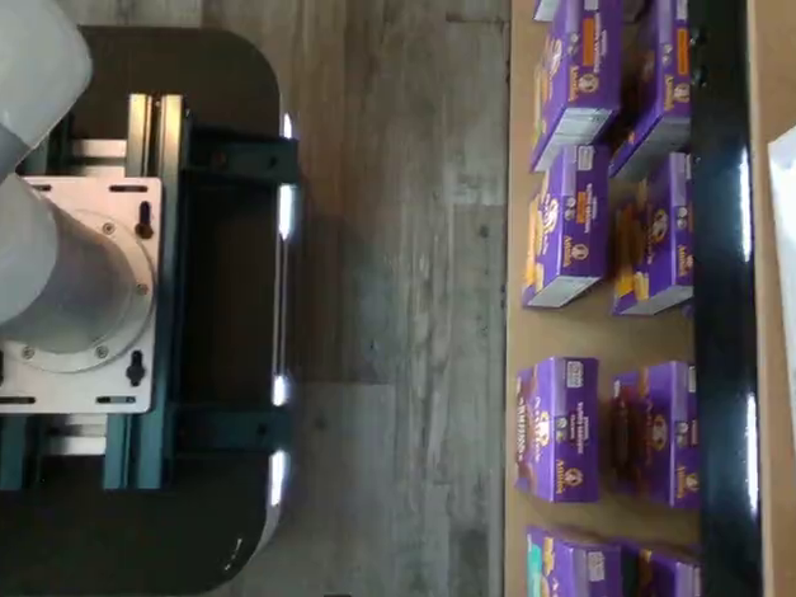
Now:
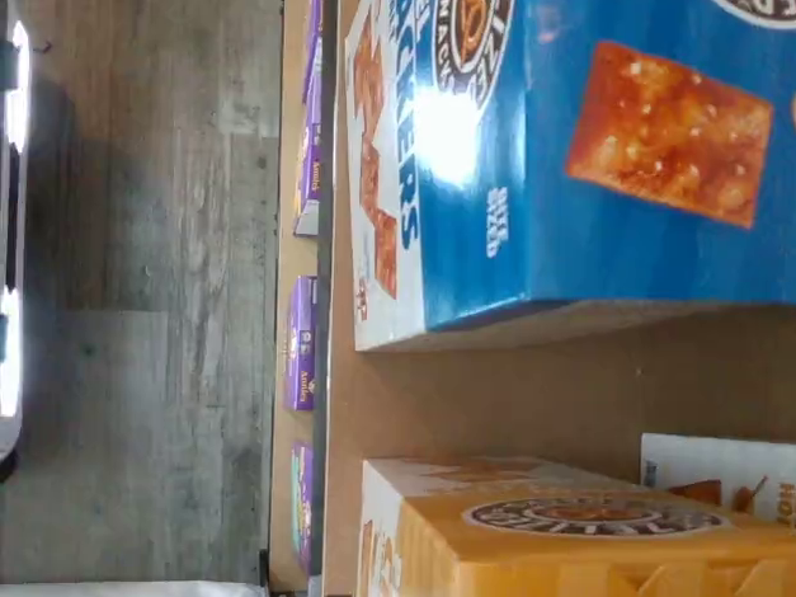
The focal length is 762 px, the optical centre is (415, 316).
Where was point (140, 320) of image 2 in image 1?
[369, 394]
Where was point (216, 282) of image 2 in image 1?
[441, 355]
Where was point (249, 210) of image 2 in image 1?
[473, 280]
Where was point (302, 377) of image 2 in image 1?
[558, 467]
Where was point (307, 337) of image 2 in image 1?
[564, 423]
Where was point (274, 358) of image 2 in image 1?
[503, 435]
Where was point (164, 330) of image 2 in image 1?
[391, 404]
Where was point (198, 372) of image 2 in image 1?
[425, 447]
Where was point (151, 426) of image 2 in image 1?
[380, 501]
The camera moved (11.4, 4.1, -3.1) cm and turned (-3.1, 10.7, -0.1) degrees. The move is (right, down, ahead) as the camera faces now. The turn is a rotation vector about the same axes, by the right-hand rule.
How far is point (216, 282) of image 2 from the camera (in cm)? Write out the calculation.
Match in image 1: (441, 355)
Lens distortion: small
With the camera's turn undone = (441, 355) rotated by (3.1, -10.7, 0.1) degrees = (298, 314)
Disparity in x = 298 - 216 = 82 px
Pixels from centre = 298 - 415 = -117 px
Depth = (focal length * move right - pixels from centre * move ahead) / disparity = (762 * 11.4 - (-117) * (-3.1)) / 82 = (8686.8 - 362.7) / 82 = 8324.1 / 82 = 101.5 cm
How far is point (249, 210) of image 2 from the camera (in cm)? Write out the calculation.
Match in image 1: (473, 280)
Lens distortion: small
With the camera's turn undone = (473, 280) rotated by (3.1, -10.7, 0.1) degrees = (330, 238)
Disparity in x = 330 - 249 = 81 px
Pixels from centre = 330 - 415 = -85 px
Depth = (focal length * move right - pixels from centre * move ahead) / disparity = (762 * 11.4 - (-85) * (-3.1)) / 81 = (8686.8 - 263.5) / 81 = 8423.3 / 81 = 104.0 cm
